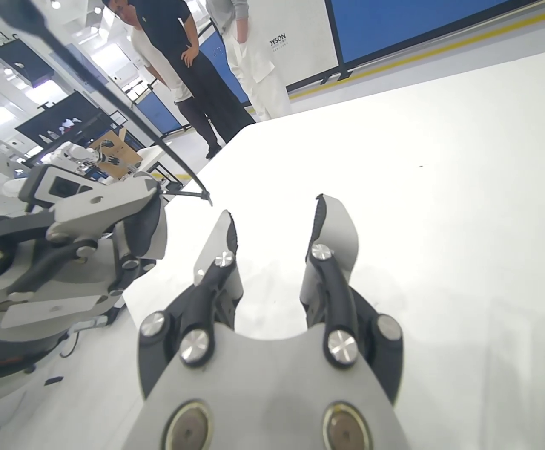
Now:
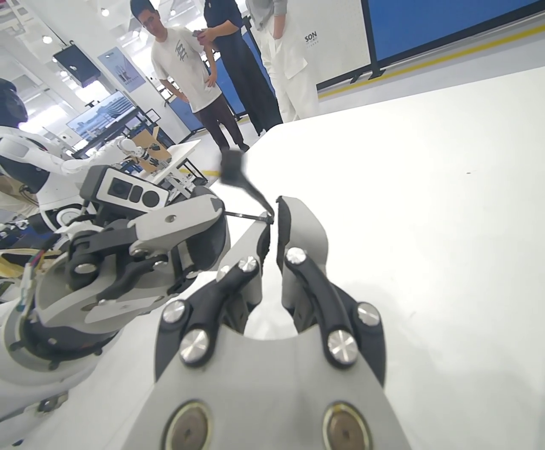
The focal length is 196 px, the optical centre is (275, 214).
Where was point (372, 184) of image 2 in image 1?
[340, 179]
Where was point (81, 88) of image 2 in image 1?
[31, 89]
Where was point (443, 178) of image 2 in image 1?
[404, 171]
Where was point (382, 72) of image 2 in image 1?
[350, 73]
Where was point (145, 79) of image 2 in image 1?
[108, 78]
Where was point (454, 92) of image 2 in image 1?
[411, 90]
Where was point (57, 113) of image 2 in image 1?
[3, 117]
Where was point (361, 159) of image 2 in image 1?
[330, 155]
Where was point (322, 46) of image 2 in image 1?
[291, 47]
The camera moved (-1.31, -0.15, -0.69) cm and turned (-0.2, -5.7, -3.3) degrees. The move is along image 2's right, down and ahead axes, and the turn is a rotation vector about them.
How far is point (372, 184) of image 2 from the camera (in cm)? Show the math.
Same point in image 1: (340, 179)
Lens distortion: small
With the camera's turn undone = (340, 179) rotated by (0.2, 5.7, 3.3) degrees = (365, 181)
Parallax in x = 365 − 372 = -7 px, too small to triangulate
Depth ≈ 28.3 cm
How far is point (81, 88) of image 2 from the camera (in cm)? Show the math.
Same point in image 1: (31, 89)
Lens distortion: too large to triangulate
Depth ≈ 341.2 cm
